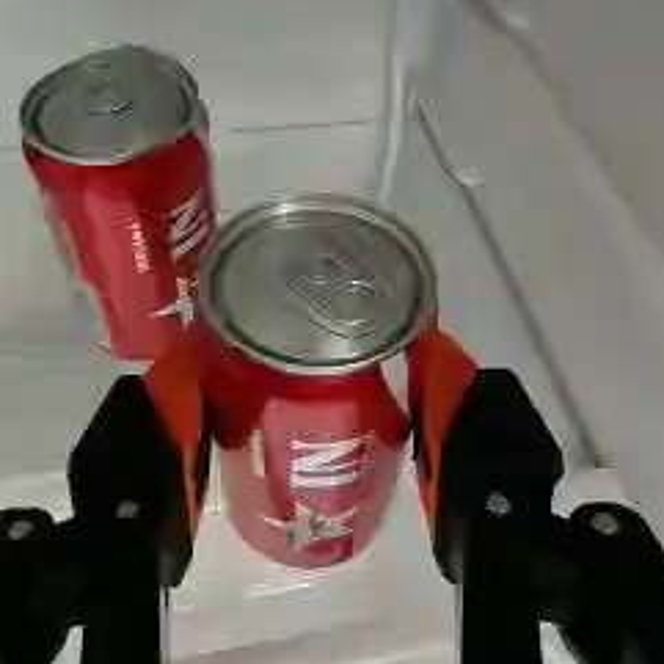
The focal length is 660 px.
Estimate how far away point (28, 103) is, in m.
0.19
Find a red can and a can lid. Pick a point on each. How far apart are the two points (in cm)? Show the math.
Red can: pixel (117, 152), depth: about 18.2 cm
Can lid: pixel (125, 100), depth: about 19.4 cm
Gap in the image plane: about 1.7 cm
Depth gap = 19.4 - 18.2 = 1.2 cm
Distance = sqrt(gap in the image plane^2 + depth gap^2) = sqrt(1.7^2 + 1.2^2) = 2.1 cm
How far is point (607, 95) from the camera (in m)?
0.21
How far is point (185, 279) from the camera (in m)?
0.22
